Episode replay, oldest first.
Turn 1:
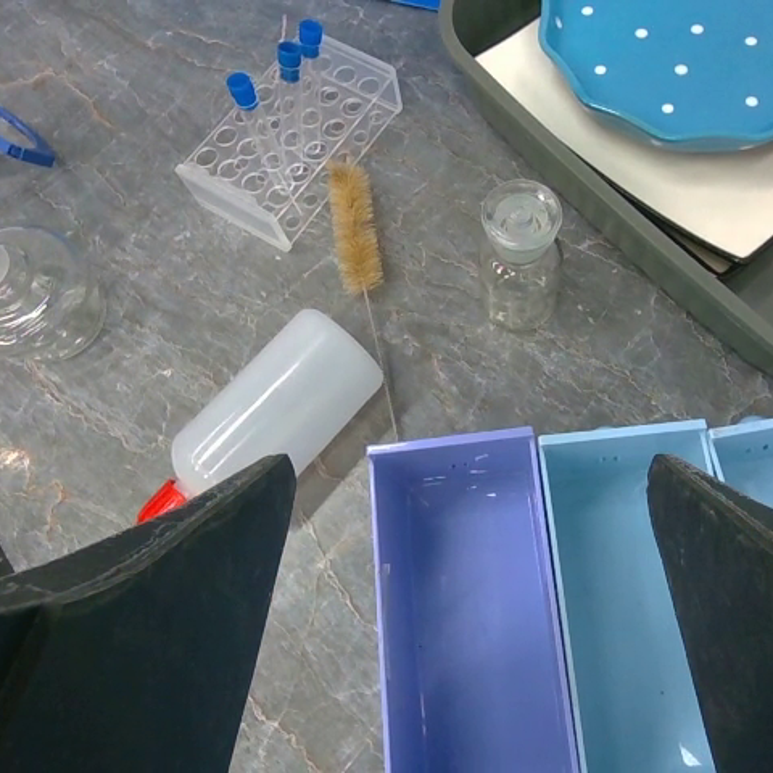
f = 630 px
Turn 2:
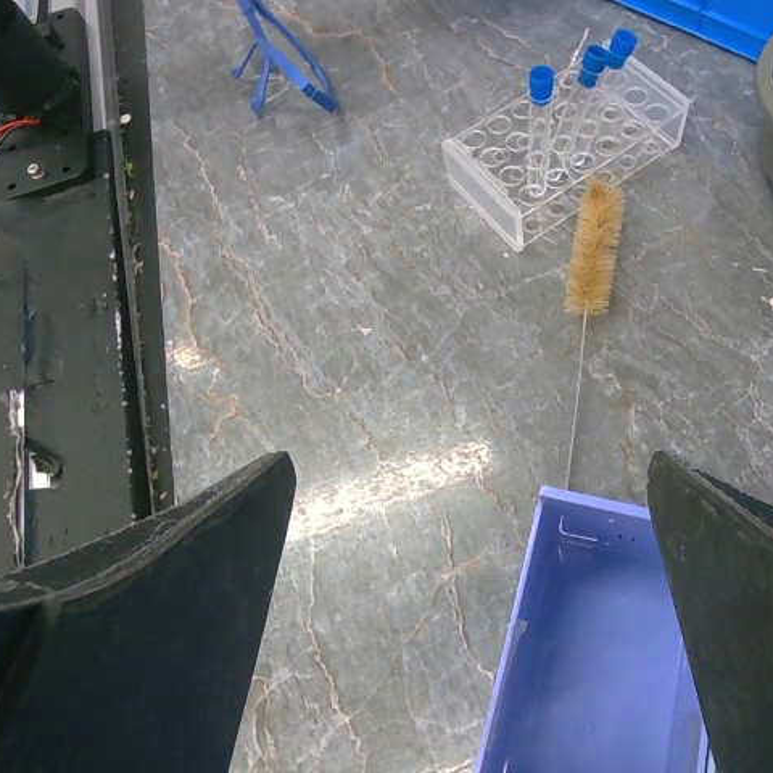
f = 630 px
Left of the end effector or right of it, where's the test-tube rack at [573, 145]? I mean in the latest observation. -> right
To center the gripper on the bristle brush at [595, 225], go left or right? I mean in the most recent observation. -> right
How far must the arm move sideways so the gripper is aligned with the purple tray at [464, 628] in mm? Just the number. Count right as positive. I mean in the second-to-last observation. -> -4
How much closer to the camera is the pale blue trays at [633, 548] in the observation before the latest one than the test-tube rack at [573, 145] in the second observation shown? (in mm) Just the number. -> 53
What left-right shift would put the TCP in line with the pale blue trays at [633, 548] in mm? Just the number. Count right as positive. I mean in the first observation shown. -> +84
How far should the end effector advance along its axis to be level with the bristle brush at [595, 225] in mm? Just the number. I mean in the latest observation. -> 223
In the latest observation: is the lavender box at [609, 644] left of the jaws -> No
